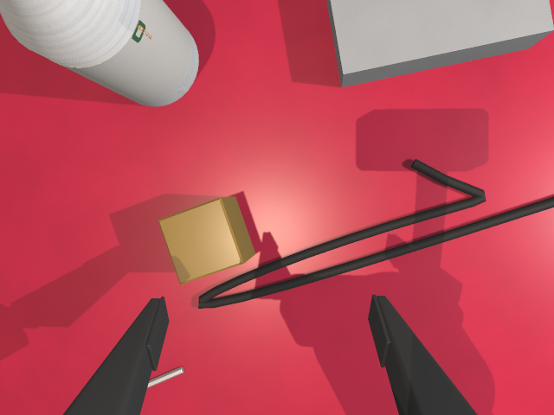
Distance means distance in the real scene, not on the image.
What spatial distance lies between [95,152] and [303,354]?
0.19 metres

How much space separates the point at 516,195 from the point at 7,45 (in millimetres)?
336

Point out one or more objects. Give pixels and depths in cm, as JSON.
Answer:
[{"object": "bottle", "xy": [111, 43], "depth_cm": 17.1}, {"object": "block", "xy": [207, 239], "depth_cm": 22.0}]

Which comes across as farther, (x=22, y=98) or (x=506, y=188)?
(x=22, y=98)

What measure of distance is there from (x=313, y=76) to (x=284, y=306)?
143mm

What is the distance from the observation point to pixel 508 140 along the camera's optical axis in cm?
23.5

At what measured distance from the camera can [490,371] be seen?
24.0cm

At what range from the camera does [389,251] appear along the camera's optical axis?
9.46 inches

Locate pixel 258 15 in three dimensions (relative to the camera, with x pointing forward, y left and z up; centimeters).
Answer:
(25.1, 1.1, 11.8)

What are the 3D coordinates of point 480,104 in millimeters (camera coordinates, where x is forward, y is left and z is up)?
(236, -118, 60)

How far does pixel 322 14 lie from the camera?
0.25m

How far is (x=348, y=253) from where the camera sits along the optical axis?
0.813 ft

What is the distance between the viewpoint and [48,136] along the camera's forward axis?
0.27 m

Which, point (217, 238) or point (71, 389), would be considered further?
point (71, 389)

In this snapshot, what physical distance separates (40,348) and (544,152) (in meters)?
0.34

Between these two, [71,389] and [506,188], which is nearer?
[506,188]

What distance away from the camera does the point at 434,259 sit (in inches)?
9.52

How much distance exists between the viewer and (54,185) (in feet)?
0.89
